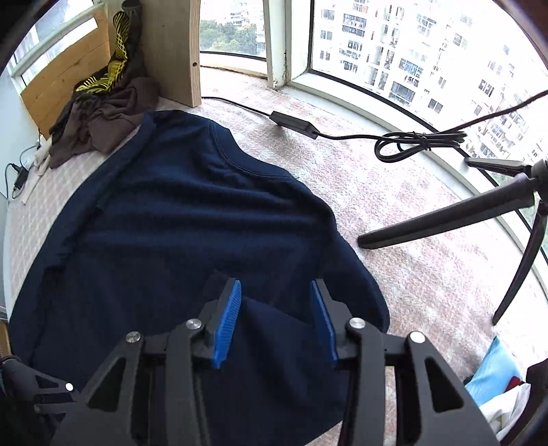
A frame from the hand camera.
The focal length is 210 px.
Q: Tell me whether the surface at [323, 67] is closer to the camera than the tripod leg seen at [445, 220]. Answer in JSON.
A: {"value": false}
Q: Tell me whether the surface at [379, 244] is closer to the camera than the neckline seen at [247, 161]. Answer in JSON.
A: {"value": true}
Q: Tell me whether the surface at [113, 245] is closer to the camera than the surface at [375, 82]. Answer in JSON.
A: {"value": true}
Q: Quick one: depth of the surface at [226, 217]? Give it in millimeters. Answer in JSON.
A: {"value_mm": 183}
Q: Where along the depth axis is the surface at [273, 172], counting from the camera? Give it in millimeters. Answer in JSON.
A: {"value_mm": 201}
Q: Looking at this photo, what's the depth of the surface at [196, 232]? Give it in millimeters. Answer in JSON.
A: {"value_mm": 182}
